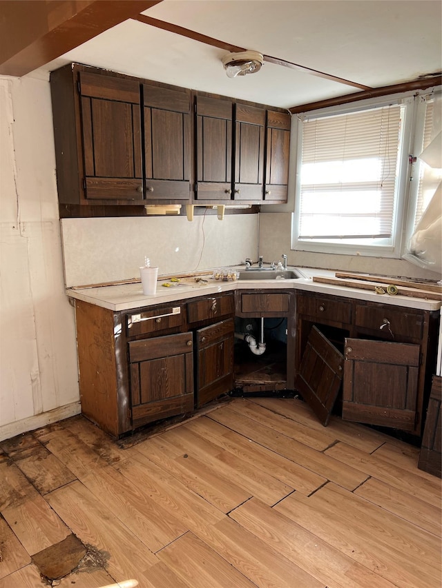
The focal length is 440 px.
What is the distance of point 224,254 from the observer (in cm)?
406

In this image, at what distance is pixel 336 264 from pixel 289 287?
0.67 metres

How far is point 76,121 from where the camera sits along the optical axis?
2.67 meters

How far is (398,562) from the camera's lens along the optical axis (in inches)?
76.9

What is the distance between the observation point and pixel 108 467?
262 centimetres

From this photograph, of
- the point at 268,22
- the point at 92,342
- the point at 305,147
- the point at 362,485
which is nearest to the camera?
the point at 268,22

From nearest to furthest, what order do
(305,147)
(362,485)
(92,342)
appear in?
1. (362,485)
2. (92,342)
3. (305,147)

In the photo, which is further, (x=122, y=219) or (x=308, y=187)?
(x=308, y=187)

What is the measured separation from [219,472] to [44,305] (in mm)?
1591

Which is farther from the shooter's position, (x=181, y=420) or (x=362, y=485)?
(x=181, y=420)

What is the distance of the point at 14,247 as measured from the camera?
2.84 meters

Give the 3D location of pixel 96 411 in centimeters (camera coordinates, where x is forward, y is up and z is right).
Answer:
(307, -81, -86)

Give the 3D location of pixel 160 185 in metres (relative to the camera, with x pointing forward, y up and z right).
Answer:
(3.11, 0.76, -0.42)

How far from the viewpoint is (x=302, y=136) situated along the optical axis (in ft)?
12.8

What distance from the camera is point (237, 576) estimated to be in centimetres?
187

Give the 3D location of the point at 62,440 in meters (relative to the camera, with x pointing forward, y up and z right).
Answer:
(2.93, -0.97, -1.05)

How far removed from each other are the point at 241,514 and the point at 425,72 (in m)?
2.92

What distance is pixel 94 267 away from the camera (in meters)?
3.21

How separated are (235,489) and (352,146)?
2727mm

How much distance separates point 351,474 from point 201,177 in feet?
7.44

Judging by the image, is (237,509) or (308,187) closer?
(237,509)

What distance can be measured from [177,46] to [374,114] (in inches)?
69.0

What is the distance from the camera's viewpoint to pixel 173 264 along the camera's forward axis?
369 cm
